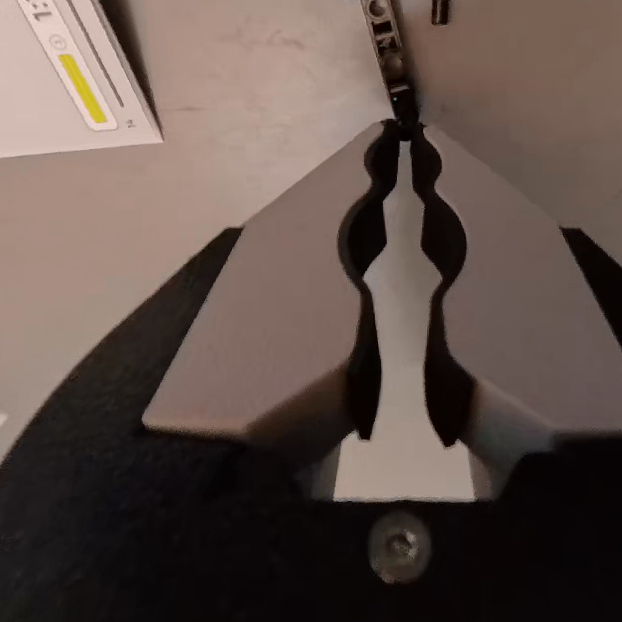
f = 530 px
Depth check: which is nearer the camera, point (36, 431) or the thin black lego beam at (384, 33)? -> point (36, 431)
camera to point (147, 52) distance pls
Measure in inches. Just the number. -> 6.3
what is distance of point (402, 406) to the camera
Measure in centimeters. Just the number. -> 22.5
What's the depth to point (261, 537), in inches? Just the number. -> 2.3
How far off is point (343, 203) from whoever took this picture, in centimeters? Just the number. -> 10.1
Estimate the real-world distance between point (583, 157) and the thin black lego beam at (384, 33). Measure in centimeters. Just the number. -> 7.4
